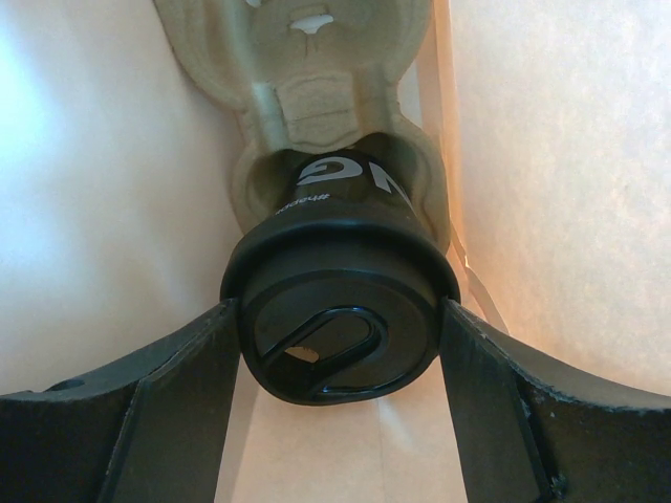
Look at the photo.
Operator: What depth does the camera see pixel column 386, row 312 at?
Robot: 135 millimeters
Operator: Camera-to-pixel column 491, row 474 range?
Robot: 96 millimeters
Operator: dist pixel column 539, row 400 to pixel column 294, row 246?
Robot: 84 millimeters
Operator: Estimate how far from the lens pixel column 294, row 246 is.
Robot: 133 millimeters
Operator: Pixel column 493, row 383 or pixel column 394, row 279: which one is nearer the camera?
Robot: Pixel column 493, row 383
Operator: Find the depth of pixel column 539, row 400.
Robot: 72 millimeters
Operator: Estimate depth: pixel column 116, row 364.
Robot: 89 millimeters
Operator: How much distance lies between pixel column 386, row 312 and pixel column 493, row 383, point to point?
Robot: 47 millimeters
